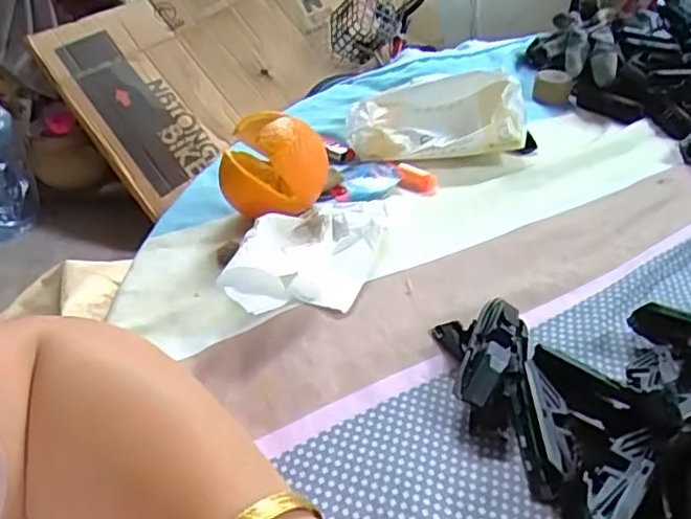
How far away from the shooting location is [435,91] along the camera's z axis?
0.58 meters

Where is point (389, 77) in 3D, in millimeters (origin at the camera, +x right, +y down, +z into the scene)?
(53, -215, 759)

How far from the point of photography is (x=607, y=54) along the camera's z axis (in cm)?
65.6

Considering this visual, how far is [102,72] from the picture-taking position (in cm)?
208.4

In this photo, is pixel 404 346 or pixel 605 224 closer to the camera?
pixel 404 346

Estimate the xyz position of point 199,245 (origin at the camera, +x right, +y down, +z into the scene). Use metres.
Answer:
(-0.104, -0.010, 0.457)

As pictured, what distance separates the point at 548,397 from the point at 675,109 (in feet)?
1.43

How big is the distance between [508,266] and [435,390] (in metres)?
0.13

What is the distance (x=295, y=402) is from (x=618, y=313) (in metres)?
0.20

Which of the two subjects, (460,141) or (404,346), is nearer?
(404,346)

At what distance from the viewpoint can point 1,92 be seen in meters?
2.45

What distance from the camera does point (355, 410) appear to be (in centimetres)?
31.9

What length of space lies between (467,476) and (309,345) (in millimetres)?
111

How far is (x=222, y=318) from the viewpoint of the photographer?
0.38m

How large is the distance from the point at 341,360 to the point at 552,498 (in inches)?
4.91

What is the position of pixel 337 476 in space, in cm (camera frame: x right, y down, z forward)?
(-0.4, 9.8, 28.9)

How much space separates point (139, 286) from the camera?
0.42 m

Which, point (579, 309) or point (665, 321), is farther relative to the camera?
point (579, 309)

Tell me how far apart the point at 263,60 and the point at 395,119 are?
67.59 inches

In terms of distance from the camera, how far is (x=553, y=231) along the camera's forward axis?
1.501ft

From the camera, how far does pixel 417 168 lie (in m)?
0.53

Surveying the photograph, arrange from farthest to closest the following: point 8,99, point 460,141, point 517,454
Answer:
point 8,99
point 460,141
point 517,454

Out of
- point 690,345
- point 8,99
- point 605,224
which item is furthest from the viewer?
point 8,99
